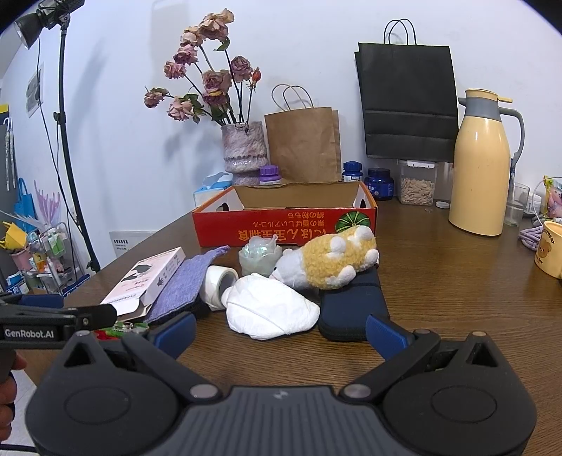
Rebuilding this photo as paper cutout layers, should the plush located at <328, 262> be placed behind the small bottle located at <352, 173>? no
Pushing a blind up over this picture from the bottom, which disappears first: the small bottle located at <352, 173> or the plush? the plush
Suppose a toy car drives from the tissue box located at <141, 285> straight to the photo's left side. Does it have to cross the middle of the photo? no
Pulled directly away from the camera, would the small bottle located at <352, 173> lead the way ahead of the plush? yes
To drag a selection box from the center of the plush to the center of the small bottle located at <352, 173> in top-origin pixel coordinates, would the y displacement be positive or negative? negative
